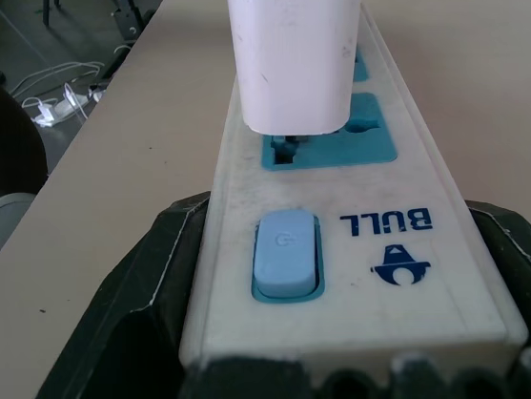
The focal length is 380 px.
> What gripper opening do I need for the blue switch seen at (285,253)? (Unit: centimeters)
approx. 1.1 cm
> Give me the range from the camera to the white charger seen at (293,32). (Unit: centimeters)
approx. 6.7 cm
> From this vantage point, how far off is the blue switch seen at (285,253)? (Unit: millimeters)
approx. 68 mm
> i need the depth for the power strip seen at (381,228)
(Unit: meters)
approx. 0.075 m
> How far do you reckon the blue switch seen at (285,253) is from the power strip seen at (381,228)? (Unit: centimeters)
approx. 2.0 cm
